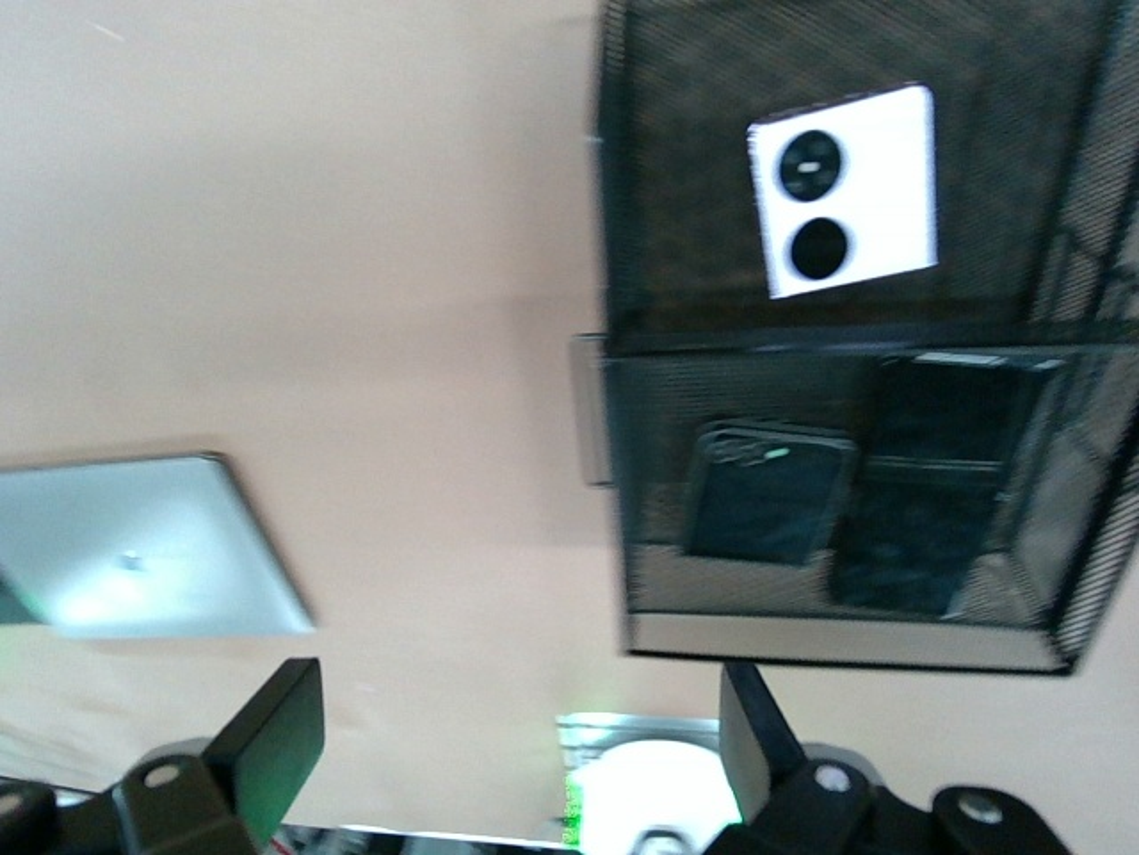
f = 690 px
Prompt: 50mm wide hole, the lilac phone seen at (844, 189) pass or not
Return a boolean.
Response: false

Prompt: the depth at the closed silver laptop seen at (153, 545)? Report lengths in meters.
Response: 0.633m

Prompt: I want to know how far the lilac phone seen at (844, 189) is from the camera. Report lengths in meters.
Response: 0.313m

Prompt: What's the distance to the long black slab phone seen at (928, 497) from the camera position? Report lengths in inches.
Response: 13.2in

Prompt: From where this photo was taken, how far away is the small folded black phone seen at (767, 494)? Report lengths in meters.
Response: 0.348m

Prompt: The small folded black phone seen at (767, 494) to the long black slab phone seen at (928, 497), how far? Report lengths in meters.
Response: 0.077m

